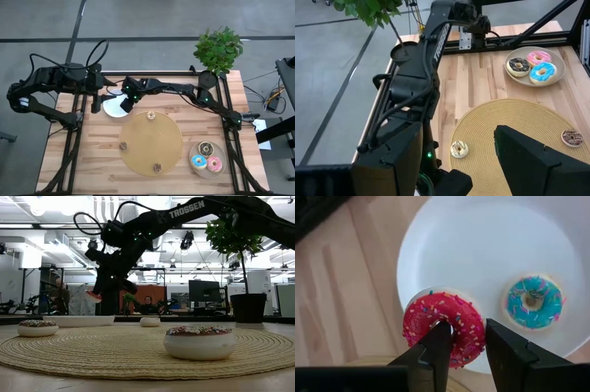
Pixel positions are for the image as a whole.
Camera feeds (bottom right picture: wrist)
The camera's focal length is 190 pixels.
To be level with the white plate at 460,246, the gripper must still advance 11.0 cm.
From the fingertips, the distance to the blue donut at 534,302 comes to 7.2 cm.
